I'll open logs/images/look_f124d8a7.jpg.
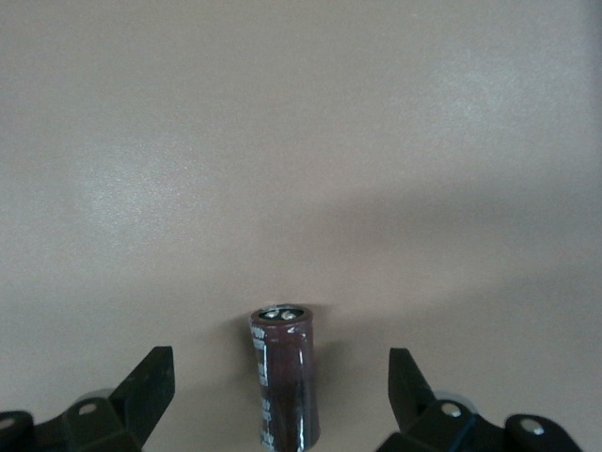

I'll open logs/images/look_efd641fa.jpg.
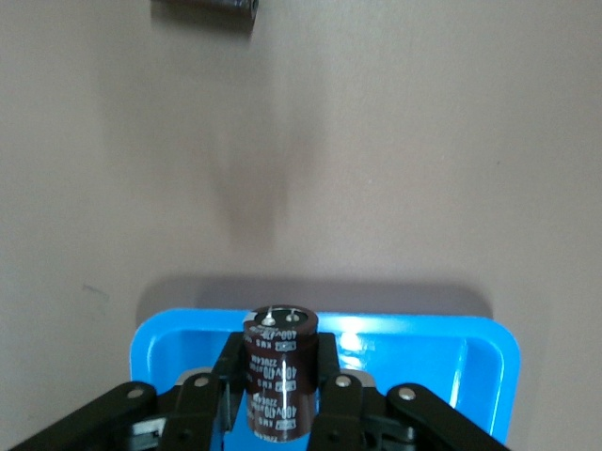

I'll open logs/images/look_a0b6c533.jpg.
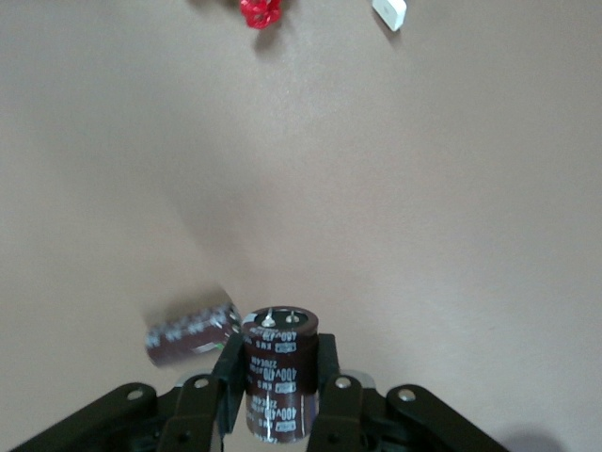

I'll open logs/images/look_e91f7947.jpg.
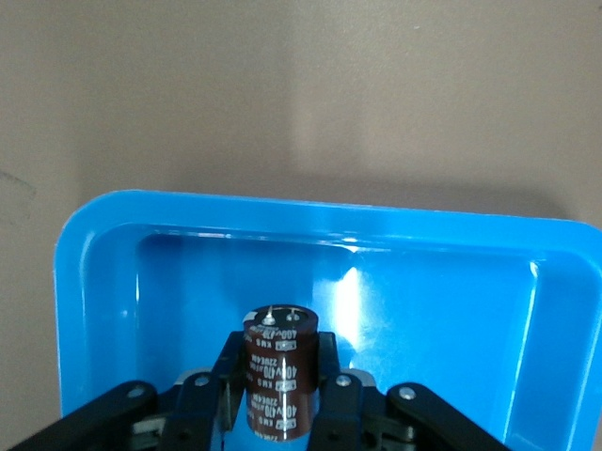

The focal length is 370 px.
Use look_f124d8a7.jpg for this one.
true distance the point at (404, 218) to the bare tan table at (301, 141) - 6.4 cm
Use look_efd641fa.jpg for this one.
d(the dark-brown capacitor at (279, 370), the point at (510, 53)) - 24.0 cm
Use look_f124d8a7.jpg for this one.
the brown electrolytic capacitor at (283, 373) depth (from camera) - 16.0 cm
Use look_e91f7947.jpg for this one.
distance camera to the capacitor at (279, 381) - 13.3 cm
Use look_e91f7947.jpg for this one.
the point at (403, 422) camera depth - 10.2 cm
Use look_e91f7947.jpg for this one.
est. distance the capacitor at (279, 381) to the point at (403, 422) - 4.8 cm
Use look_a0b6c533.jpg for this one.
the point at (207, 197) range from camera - 26.3 cm
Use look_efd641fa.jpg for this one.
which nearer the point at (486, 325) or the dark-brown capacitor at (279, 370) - the dark-brown capacitor at (279, 370)
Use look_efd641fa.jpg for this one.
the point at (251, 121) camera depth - 23.7 cm
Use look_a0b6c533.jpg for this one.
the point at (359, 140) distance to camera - 25.9 cm
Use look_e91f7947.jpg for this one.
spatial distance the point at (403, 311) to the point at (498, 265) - 5.6 cm
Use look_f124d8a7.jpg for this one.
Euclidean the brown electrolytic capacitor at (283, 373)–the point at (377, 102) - 13.4 cm
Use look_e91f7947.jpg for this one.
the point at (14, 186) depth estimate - 17.8 cm
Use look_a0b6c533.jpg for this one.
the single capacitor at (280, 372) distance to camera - 13.5 cm
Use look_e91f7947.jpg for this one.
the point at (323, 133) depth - 18.0 cm
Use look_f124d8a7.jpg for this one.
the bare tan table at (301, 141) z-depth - 17.9 cm
